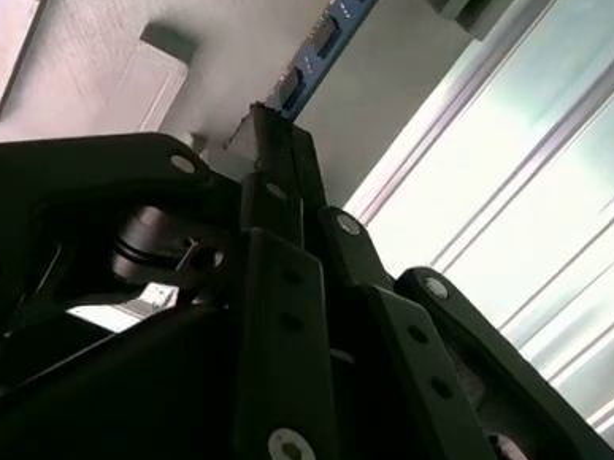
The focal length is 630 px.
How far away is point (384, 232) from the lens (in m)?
0.243

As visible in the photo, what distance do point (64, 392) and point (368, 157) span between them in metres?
0.164

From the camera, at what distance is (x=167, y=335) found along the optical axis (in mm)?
83

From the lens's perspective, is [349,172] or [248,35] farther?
[349,172]

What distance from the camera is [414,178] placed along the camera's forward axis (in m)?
0.230

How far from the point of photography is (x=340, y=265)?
0.118 metres

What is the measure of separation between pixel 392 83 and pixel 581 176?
8.2 centimetres

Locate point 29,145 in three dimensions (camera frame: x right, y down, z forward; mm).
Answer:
(-44, -14, 96)

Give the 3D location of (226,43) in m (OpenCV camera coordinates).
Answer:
(-0.025, -0.058, 0.191)

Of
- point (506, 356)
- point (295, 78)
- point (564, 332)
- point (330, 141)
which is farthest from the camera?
point (564, 332)

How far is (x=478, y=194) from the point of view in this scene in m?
0.236

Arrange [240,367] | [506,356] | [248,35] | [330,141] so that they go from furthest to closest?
[330,141]
[248,35]
[506,356]
[240,367]

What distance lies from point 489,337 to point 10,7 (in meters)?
0.152

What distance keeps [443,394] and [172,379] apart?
0.126 feet

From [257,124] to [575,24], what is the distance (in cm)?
11.6

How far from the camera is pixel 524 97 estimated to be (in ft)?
0.710

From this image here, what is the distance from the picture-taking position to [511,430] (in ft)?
0.363

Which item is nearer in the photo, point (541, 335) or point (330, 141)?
point (330, 141)

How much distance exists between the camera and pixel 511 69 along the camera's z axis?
211mm

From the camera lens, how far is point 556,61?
0.210 meters

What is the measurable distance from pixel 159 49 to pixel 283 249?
0.103 metres

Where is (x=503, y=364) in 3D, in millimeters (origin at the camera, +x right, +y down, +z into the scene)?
(34, 23, 116)
